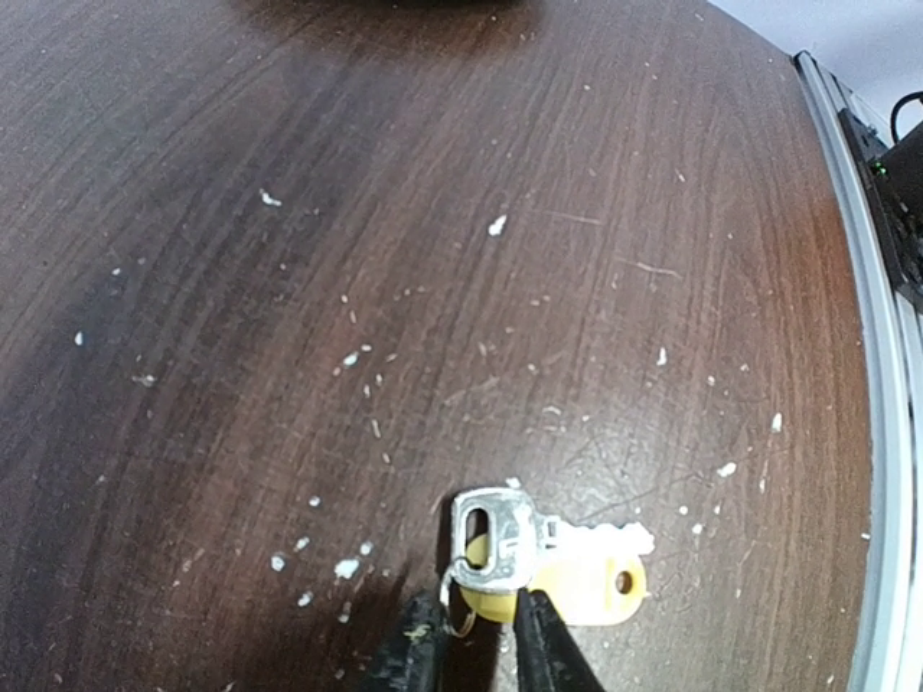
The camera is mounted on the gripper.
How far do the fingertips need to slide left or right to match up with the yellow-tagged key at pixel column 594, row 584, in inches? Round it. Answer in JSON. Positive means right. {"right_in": 1}
